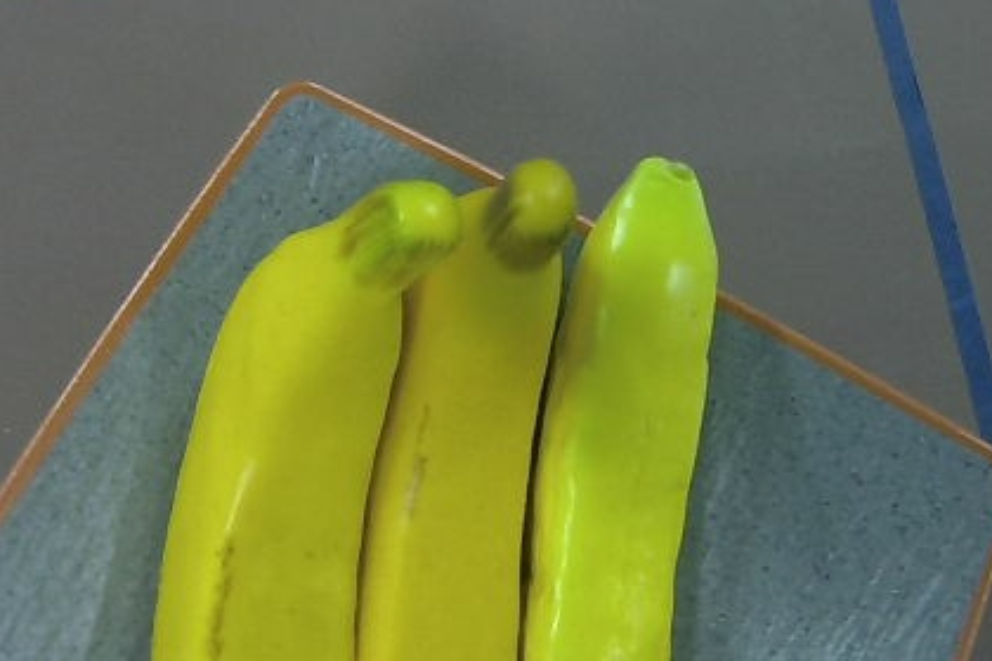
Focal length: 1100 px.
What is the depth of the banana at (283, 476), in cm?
23.2
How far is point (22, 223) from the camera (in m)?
0.300
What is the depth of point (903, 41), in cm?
37.4
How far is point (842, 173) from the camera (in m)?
0.357
